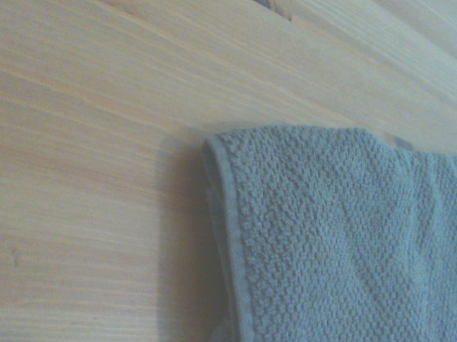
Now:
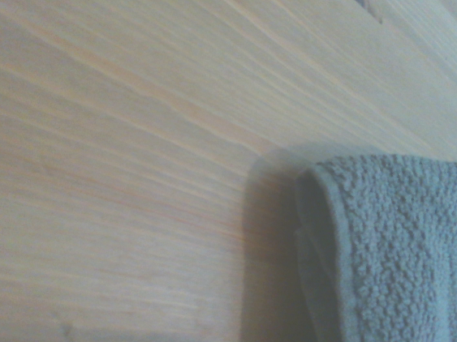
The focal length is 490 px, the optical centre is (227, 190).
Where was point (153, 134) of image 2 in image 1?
[73, 119]
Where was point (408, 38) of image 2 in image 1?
[322, 31]
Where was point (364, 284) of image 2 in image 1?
[247, 220]
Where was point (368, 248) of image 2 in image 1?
[251, 194]
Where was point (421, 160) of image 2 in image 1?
[312, 128]
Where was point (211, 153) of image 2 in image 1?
[125, 132]
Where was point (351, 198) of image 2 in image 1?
[236, 157]
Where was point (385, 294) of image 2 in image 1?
[268, 228]
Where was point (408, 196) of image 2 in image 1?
[295, 156]
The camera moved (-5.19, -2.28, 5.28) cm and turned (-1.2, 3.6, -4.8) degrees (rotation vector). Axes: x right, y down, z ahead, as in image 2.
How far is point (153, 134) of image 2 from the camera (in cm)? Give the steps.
In image 1: (73, 119)
Lens distortion: small
Corrected for the turn = (73, 119) rotated by (1.2, -3.6, 4.8) degrees = (45, 93)
Disparity in x = 45 - 153 = -108 px
Pixels from centre = 45 - 227 = -182 px
Depth = (focal length * move right - pixels from centre * move ahead) / disparity = (490 * (-5.19) - (-182) * 5.28) / (-108) = (-2543.1 - (-960.96)) / (-108) = -1582.14 / (-108) = 14.6 cm
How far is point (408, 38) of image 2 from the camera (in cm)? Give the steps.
In image 1: (322, 31)
Lens distortion: small
Corrected for the turn = (322, 31) rotated by (1.2, -3.6, 4.8) degrees = (304, 29)
Disparity in x = 304 - 408 = -104 px
Pixels from centre = 304 - 227 = 77 px
Depth = (focal length * move right - pixels from centre * move ahead) / disparity = (490 * (-5.19) - 77 * 5.28) / (-104) = (-2543.1 - 406.56) / (-104) = -2949.66 / (-104) = 28.4 cm
